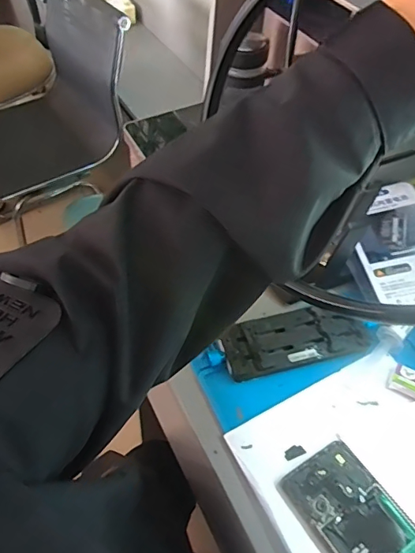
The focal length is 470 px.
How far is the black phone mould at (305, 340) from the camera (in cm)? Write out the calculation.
Edge pixels: (223, 356), (362, 322)
True size ≈ 15.2 cm
Apparent size = sqrt((362 - 223)^2 + (356 - 322)^2) = 143 px
Depth = focal length * true size / apparent size = 470 * 15.2 / 143 = 50.0 cm
